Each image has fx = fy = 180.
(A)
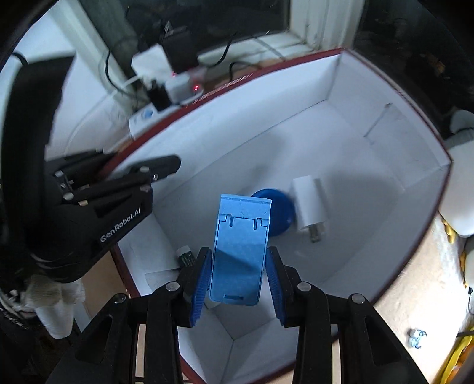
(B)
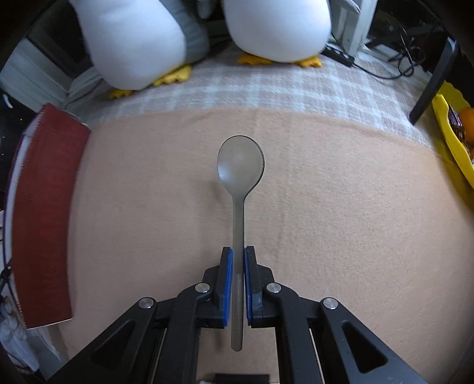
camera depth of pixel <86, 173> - 0.19 m
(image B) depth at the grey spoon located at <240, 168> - 0.13 m
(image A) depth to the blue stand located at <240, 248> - 0.12 m
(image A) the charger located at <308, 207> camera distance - 0.16 m
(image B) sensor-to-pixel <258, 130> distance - 0.16 m
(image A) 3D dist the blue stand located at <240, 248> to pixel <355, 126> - 0.24 m
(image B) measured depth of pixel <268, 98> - 0.17 m
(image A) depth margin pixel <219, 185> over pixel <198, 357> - 0.11 m
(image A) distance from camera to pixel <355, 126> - 0.21 m
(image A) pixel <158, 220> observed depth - 0.20 m
